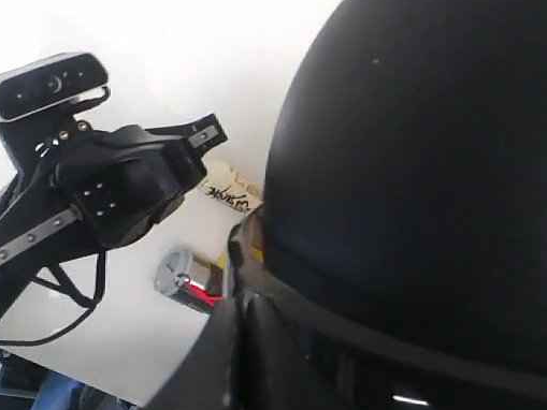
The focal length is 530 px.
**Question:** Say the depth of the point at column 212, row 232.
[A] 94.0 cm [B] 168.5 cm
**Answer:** A

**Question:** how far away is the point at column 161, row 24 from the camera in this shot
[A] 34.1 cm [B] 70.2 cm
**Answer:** B

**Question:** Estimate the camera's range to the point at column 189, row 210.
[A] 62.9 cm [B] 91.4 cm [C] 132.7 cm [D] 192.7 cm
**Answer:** B

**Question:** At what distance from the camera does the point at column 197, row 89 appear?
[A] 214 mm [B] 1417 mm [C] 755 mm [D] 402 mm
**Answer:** C

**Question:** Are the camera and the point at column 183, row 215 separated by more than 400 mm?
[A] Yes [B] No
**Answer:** A

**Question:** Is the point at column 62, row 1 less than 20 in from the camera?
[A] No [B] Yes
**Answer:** A

